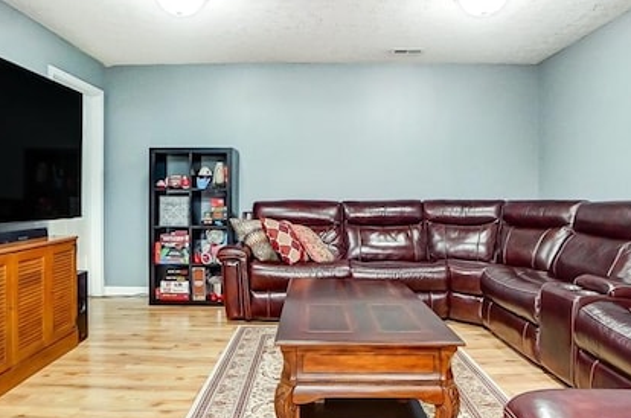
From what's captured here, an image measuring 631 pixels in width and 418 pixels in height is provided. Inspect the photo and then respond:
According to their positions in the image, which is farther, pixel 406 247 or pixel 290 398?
pixel 406 247

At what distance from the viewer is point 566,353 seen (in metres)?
2.38

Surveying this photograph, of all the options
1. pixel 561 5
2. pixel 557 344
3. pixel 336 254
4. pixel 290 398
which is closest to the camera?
pixel 290 398

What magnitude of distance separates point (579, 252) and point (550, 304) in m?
0.90

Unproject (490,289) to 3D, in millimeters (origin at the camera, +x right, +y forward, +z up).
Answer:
(1293, 3386, -590)

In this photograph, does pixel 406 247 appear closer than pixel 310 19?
No

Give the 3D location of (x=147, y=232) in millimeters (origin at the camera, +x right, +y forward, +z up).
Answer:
(-1743, 4656, -239)

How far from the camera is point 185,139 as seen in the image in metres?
4.65

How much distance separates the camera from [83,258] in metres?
4.50

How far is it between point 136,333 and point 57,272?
0.82 meters

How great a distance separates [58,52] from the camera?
3.74 metres

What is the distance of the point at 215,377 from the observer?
2.58 m

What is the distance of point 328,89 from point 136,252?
2603 millimetres

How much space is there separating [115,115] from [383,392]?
4.12m

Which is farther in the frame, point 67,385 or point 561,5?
point 561,5

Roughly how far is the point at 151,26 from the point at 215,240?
2022 millimetres

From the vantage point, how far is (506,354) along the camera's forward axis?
300 centimetres

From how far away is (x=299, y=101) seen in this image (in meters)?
4.66

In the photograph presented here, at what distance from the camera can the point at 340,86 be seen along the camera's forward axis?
4.66 metres

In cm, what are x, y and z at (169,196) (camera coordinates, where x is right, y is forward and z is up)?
(-142, 439, 13)

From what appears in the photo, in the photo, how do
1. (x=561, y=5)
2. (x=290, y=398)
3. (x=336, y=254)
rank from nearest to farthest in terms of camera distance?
(x=290, y=398) < (x=561, y=5) < (x=336, y=254)

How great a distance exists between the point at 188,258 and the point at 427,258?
2266 mm

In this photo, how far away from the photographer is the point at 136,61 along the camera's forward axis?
451 cm
